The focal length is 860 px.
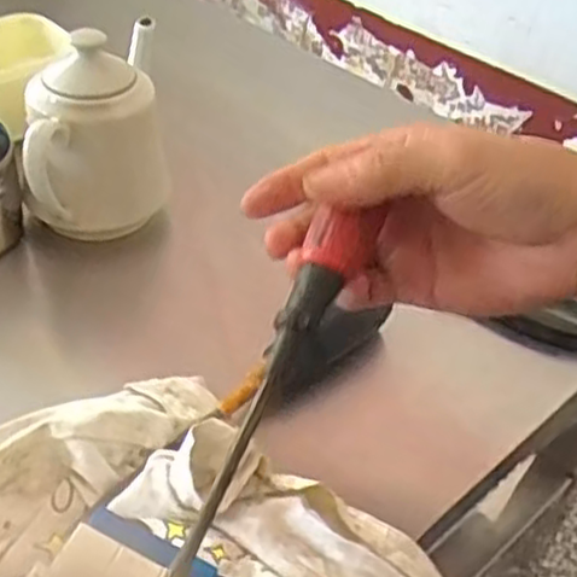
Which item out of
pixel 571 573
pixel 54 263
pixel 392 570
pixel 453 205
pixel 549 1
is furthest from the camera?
pixel 549 1

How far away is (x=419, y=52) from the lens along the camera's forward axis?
1426 millimetres

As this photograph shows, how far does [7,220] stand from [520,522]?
1.493ft

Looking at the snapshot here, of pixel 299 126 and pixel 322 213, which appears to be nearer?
pixel 322 213

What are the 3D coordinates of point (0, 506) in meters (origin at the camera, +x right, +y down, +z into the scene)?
(-0.133, 0.101, 0.394)

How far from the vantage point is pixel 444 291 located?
1.281ft

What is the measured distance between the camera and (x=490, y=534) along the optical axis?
0.682 m

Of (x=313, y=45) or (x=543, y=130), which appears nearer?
(x=543, y=130)

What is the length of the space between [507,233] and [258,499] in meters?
0.166

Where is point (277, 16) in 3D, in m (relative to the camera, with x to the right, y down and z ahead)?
(-0.022, -0.515, 1.641)

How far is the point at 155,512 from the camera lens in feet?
1.252

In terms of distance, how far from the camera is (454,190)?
13.87 inches

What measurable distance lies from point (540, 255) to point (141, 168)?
0.935 feet

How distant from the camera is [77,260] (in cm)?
57.8

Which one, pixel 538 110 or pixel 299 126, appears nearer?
pixel 299 126

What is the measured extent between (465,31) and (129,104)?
96.1 cm

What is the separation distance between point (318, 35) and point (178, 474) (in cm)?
132.9

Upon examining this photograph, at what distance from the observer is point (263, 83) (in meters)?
0.728

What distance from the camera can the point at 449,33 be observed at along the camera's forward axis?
139.1cm

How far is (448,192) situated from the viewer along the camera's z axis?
354 millimetres

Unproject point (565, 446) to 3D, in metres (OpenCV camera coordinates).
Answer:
(0.226, 0.129, 0.718)

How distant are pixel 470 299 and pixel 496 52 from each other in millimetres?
1075

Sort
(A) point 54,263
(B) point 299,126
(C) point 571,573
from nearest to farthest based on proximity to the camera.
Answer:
(A) point 54,263
(B) point 299,126
(C) point 571,573
